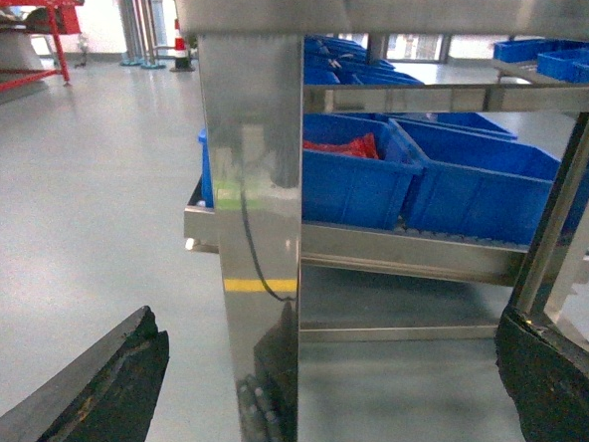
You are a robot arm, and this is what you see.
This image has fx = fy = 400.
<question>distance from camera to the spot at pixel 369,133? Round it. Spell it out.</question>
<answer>One hundred fifteen centimetres</answer>
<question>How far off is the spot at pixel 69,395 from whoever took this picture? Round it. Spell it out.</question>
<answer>Seven centimetres</answer>
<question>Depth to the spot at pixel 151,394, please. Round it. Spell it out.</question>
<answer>Nine centimetres</answer>
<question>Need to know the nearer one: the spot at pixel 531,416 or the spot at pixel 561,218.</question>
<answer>The spot at pixel 531,416</answer>
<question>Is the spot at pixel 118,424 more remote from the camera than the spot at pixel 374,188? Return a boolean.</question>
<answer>False</answer>
